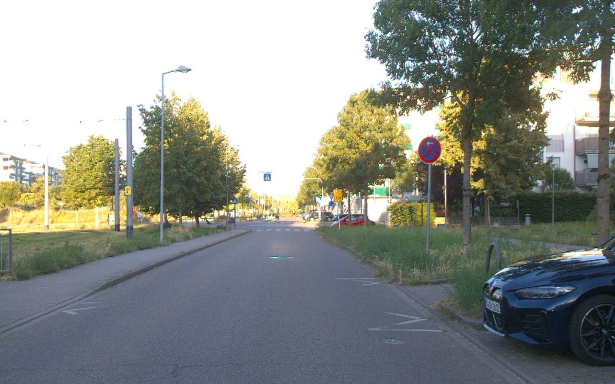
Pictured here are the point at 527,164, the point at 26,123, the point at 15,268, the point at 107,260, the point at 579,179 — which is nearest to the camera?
the point at 15,268

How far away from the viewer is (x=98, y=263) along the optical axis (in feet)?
62.8

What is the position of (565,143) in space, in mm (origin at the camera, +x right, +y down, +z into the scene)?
(23698, -4255, 63835)

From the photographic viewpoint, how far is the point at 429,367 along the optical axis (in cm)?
681

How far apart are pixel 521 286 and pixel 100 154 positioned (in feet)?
194

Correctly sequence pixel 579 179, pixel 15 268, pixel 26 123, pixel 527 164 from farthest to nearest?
1. pixel 579 179
2. pixel 527 164
3. pixel 26 123
4. pixel 15 268

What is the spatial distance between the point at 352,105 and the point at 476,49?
26.8 meters

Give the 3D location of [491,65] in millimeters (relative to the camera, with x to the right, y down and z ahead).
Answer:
(5047, -3301, 19022)

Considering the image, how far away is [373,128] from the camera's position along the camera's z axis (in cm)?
4150

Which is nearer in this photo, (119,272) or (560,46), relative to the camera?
(560,46)

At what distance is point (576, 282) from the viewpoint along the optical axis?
6755 millimetres

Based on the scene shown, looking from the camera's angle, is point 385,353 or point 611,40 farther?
point 611,40

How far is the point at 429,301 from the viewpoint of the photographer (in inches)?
456

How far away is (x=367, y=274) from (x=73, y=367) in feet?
35.0

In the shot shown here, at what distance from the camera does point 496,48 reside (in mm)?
16413

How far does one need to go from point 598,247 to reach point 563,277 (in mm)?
1347

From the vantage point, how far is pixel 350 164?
43.2 metres

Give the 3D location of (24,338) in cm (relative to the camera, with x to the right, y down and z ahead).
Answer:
(-353, 174, 853)

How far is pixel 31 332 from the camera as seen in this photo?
8885mm

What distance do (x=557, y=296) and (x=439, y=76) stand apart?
1260cm

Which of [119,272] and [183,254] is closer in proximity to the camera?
[119,272]

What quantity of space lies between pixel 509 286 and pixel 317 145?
158 ft

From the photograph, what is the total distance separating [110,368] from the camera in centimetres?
675
